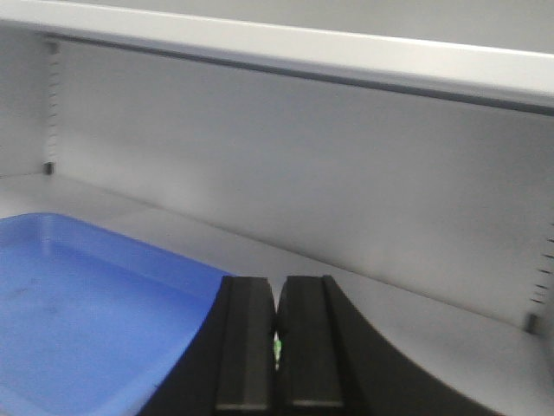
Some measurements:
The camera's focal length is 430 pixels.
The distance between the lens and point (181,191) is 763 millimetres.
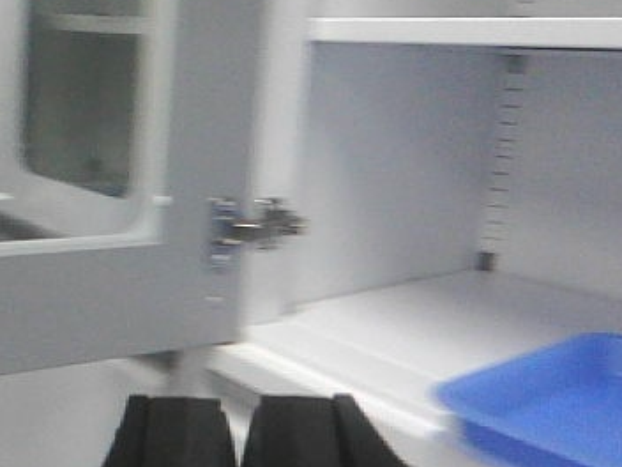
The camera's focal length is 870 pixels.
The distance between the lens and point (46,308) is 643 millimetres.
